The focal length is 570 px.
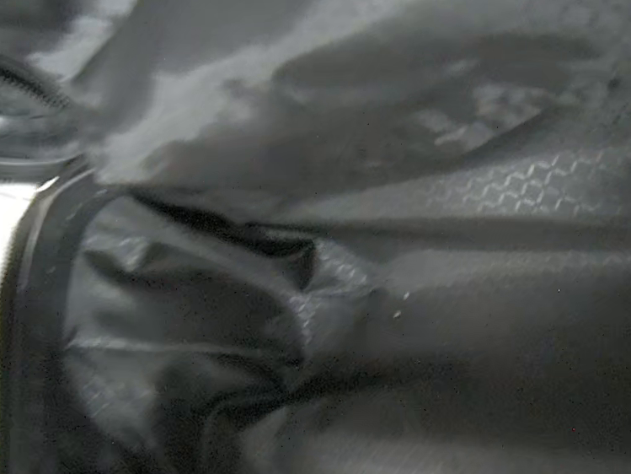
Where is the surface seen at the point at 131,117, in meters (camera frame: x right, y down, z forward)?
(-0.045, -0.026, 0.162)

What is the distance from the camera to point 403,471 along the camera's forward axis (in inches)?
6.88

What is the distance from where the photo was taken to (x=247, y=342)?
239 mm

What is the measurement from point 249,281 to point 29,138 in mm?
87

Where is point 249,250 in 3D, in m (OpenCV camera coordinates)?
(-0.023, 0.006, 0.223)

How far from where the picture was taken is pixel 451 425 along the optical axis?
0.543 feet

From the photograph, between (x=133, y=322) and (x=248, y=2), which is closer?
(x=248, y=2)

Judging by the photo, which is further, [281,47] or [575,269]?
[575,269]

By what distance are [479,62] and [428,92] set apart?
0.01 meters

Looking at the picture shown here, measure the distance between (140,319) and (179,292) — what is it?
0.02 metres

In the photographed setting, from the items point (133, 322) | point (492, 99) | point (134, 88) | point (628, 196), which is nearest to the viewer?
point (492, 99)

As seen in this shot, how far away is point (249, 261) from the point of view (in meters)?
0.23

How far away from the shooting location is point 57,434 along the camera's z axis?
232mm

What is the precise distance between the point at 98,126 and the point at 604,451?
15.8 cm

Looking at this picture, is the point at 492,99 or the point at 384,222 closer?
the point at 492,99

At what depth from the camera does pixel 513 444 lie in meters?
0.15

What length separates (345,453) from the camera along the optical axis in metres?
0.20

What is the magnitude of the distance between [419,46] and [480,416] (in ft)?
0.34

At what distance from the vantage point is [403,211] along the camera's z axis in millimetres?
178

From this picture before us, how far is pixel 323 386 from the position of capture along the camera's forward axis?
224 millimetres

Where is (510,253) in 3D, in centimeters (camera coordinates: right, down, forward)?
(6.0, 0.5, 17.1)

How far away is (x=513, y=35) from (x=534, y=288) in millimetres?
89

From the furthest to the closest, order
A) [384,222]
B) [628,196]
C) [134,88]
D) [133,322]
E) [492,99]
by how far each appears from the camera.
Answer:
[133,322] → [384,222] → [134,88] → [628,196] → [492,99]
